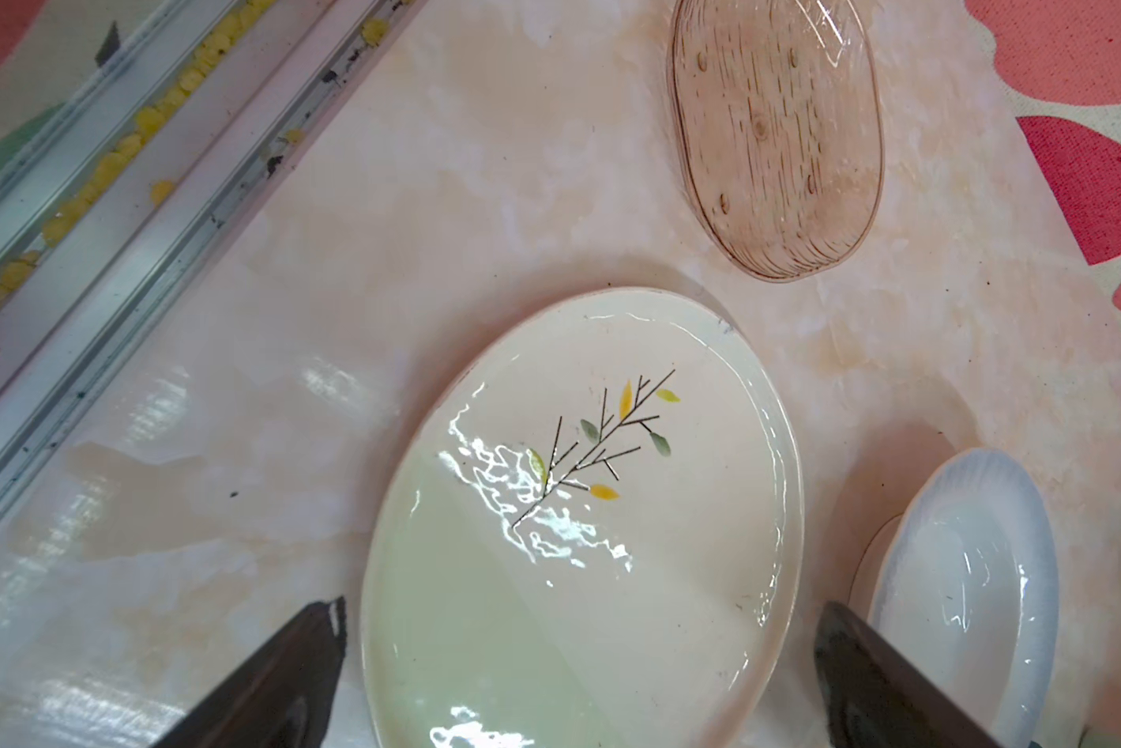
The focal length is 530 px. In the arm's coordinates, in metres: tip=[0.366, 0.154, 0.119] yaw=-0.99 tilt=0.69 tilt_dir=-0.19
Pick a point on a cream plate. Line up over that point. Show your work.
Cream plate: at (574, 628)
Where the gripper would land: (429, 479)
Gap right in the image ≈ 0.061 m
Gap up in the image ≈ -0.068 m
Image right, in the arm's axes = (cos(yaw), sin(yaw)) = (cos(-0.99), sin(-0.99)) = (0.549, -0.836)
Image up, in the arm's axes = (-sin(yaw), cos(yaw)) = (0.836, 0.549)
Move = gap right × image right + gap up × image up = 0.061 × (0.549, -0.836) + (-0.068) × (0.836, 0.549) = (-0.023, -0.088) m
Goal = tip + move = (0.366, 0.154) + (-0.023, -0.088) = (0.343, 0.066) m
Length of the move = √((-0.023)² + (-0.088)²) = 0.091 m
Lined up already (within 0.02 m)? 0.091 ≥ 0.02, so no
